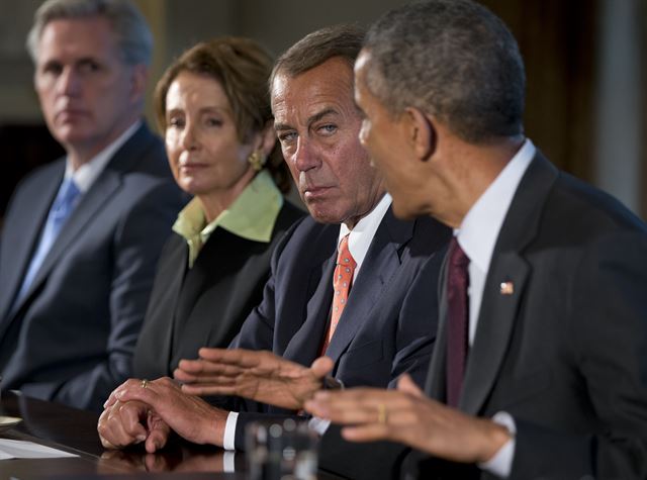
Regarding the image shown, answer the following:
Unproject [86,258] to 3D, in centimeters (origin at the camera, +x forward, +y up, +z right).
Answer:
(787, -6, -78)

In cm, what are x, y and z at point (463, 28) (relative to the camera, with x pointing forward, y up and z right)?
(377, 34, 22)

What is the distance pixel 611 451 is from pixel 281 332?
7.05 ft

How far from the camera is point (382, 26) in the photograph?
3.87 metres

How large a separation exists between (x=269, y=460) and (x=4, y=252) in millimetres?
6059

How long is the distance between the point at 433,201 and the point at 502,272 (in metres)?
0.22

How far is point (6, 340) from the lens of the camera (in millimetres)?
8008

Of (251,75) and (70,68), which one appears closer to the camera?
(251,75)

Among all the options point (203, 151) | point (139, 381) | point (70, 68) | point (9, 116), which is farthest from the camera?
point (9, 116)

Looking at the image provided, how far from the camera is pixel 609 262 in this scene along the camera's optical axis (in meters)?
3.58

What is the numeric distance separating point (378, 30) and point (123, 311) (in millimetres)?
3815

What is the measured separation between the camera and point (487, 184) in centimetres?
390

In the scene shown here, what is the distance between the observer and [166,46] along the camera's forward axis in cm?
1265

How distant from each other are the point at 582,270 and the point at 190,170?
3.48 m

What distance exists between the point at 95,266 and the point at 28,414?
7.40 ft

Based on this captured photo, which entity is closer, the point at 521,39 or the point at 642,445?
the point at 642,445

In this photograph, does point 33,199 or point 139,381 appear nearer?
point 139,381

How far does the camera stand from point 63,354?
7.72 meters

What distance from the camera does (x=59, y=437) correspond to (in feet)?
16.4

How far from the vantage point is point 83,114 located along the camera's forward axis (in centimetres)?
892

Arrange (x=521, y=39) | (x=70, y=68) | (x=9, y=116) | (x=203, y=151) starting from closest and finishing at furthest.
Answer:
1. (x=203, y=151)
2. (x=70, y=68)
3. (x=521, y=39)
4. (x=9, y=116)

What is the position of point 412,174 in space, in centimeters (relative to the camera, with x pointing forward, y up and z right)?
(393, 11, 15)

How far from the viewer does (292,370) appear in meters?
4.02
